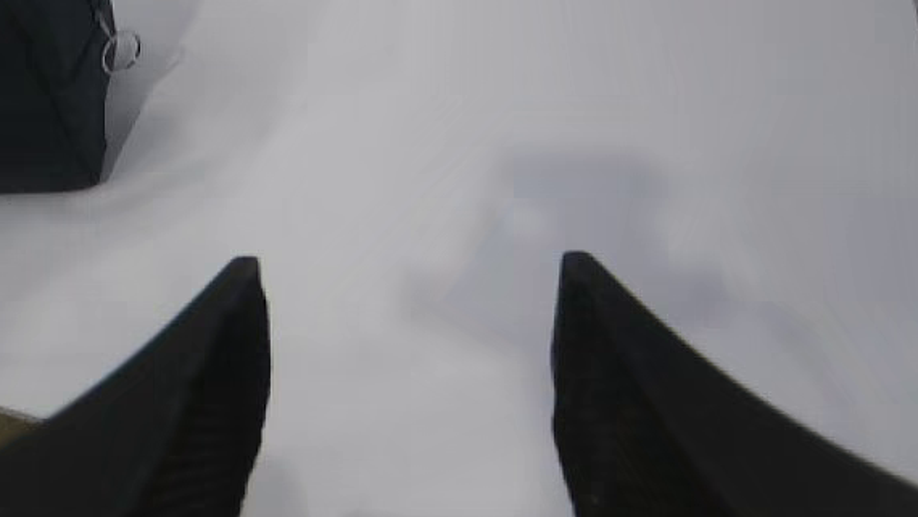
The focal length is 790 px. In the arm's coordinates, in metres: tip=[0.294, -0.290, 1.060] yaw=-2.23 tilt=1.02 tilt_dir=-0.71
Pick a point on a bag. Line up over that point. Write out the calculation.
Bag: at (4, 12)
Where the gripper would land: below the picture
Offset right in the picture ≈ -0.170 m
Offset up in the picture ≈ 0.218 m
Picture right, in the arm's axes = (cos(yaw), sin(yaw)) = (cos(-2.23), sin(-2.23)) = (-0.612, -0.790)
Picture up, in the arm's axes = (-sin(yaw), cos(yaw)) = (0.790, -0.612)
Move = offset right * picture right + offset up * picture up = -0.170 * (-0.612, -0.790) + 0.218 * (0.790, -0.612) = (0.276, 0.001) m
Goal = tip + move = (0.294, -0.290) + (0.276, 0.001) = (0.570, -0.289) m
Length of the move = sqrt(0.276^2 + 0.001^2) = 0.276 m
Lined up before moving (within 0.02 m)? 0.276 >= 0.02, so no
